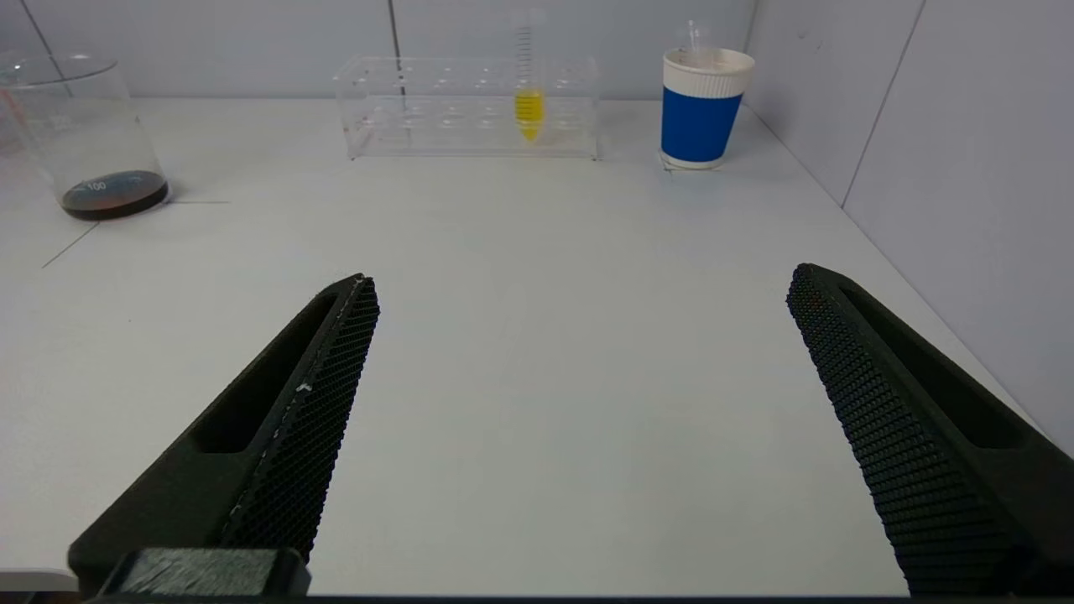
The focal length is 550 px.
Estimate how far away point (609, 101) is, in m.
0.66
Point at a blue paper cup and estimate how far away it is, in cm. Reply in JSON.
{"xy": [706, 74], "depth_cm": 44.1}
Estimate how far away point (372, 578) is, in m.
0.21
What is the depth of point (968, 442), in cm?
7.5
